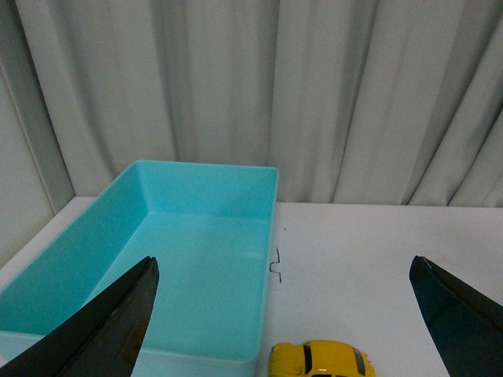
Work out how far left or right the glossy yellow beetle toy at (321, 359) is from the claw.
right: 6 centimetres
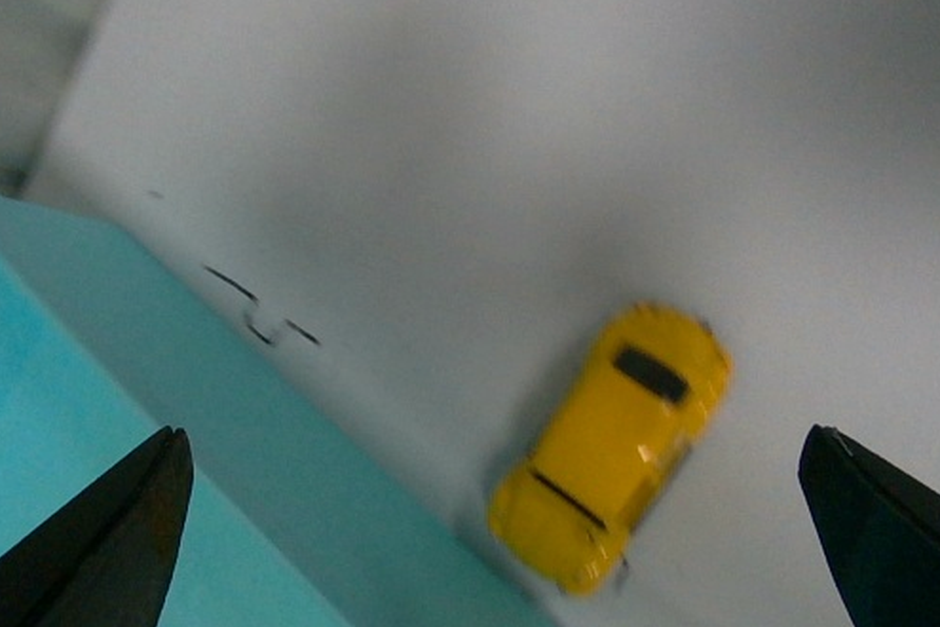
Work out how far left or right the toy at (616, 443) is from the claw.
right: 5 centimetres
